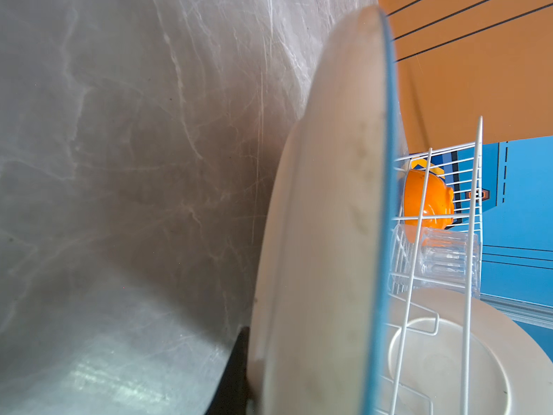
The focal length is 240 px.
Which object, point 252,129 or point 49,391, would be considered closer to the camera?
point 49,391

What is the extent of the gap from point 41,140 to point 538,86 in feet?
1.993

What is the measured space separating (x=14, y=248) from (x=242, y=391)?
0.092 m

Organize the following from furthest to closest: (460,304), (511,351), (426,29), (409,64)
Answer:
(409,64) → (426,29) → (460,304) → (511,351)

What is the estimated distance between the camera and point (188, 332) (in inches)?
5.19

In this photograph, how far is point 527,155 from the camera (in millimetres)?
464

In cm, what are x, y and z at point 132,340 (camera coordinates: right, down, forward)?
(-6.8, 5.9, 11.1)

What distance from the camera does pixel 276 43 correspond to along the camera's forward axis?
188 mm

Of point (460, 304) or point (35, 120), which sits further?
point (460, 304)

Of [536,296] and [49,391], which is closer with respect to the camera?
[49,391]

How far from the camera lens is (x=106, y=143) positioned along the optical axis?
0.102 m

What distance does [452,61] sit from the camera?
1.346 feet

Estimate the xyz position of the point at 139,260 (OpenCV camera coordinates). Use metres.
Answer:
(-0.066, 0.024, 0.113)

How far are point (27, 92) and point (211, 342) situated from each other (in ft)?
0.461

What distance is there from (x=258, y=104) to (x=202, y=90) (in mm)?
47

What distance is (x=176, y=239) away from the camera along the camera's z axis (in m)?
0.126

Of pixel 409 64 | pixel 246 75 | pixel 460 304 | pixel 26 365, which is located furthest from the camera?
pixel 409 64

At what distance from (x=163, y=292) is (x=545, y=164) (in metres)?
0.672

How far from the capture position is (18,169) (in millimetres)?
82

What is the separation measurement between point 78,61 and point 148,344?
123mm

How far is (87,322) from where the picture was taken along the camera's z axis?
0.098 meters

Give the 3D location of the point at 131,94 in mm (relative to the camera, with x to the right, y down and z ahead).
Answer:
(-68, -50, 109)

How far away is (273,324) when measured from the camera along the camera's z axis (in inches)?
2.35
